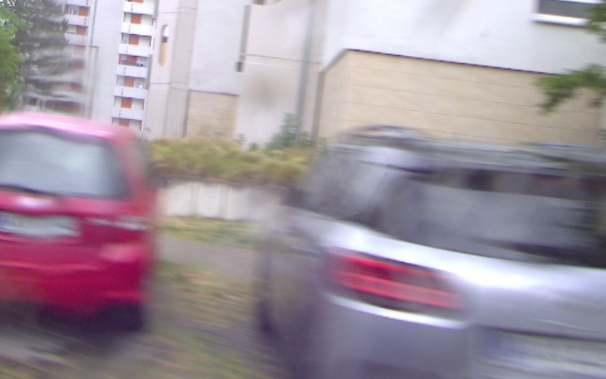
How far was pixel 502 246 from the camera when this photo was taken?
2896 millimetres

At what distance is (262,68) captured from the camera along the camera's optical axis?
55.0 feet

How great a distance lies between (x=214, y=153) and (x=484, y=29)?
528 cm

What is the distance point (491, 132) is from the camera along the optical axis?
43.9 ft

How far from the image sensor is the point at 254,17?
16.7m

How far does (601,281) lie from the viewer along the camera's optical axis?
2954 millimetres

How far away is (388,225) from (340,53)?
433 inches

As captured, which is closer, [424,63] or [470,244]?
[470,244]

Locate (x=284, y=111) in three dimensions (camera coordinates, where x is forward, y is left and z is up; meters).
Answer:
(16.83, 0.45, 1.73)

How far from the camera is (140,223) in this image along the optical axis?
504 cm

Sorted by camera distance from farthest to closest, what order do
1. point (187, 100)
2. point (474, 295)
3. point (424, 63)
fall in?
point (187, 100)
point (424, 63)
point (474, 295)

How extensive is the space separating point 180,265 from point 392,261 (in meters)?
5.47

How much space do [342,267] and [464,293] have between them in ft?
1.79

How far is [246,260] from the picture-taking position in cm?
923

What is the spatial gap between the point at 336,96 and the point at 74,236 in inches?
386

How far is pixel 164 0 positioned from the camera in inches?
1095

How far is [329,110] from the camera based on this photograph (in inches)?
590

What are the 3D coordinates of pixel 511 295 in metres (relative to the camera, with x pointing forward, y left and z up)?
(2.85, -0.76, -0.37)

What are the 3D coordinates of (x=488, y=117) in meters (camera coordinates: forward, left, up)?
(13.34, -3.20, 1.23)

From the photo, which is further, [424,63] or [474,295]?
[424,63]

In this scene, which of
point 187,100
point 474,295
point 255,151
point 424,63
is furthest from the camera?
point 187,100

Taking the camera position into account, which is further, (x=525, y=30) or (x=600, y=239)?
(x=525, y=30)

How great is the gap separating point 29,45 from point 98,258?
71.0 metres
